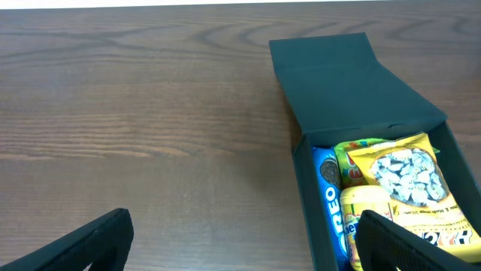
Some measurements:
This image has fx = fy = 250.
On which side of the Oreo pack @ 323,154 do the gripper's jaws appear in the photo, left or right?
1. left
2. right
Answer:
1
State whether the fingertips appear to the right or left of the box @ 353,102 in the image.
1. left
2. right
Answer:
1
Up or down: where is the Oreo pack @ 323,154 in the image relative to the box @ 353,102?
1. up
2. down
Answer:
2
